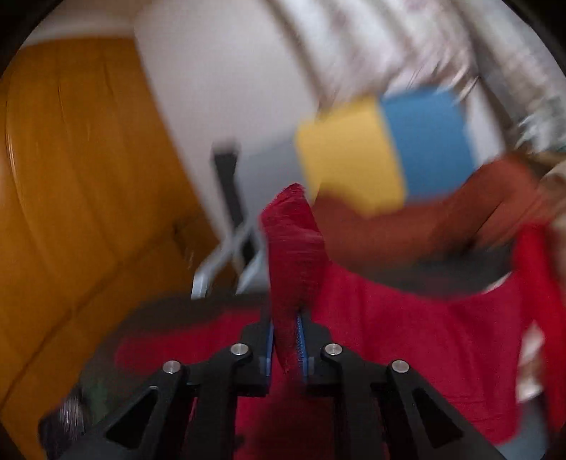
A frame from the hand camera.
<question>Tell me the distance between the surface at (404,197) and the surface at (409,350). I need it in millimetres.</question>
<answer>Measured in 3D, the distance from the surface at (404,197) to the surface at (409,350) is 715 millimetres.</answer>
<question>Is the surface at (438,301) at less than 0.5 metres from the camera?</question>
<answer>Yep.</answer>
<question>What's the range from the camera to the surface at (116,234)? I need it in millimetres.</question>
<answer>The range from the camera to the surface at (116,234) is 901 millimetres.</answer>
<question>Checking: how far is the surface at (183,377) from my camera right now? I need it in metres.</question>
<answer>The z-distance from the camera to the surface at (183,377) is 0.056 metres.</answer>
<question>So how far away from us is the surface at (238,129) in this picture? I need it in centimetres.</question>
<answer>The surface at (238,129) sits 119.5 centimetres from the camera.</answer>
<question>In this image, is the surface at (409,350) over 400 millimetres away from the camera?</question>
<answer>Nope.</answer>
